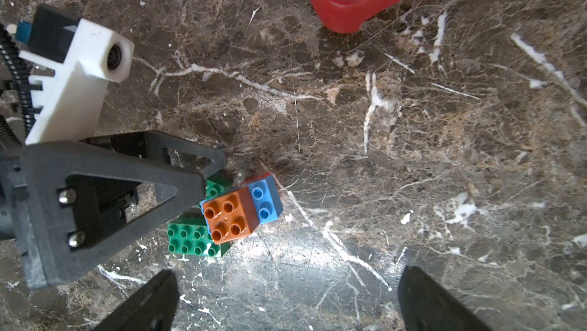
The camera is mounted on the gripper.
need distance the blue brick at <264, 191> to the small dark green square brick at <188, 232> 12.1cm.
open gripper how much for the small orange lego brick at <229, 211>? 3.8cm.
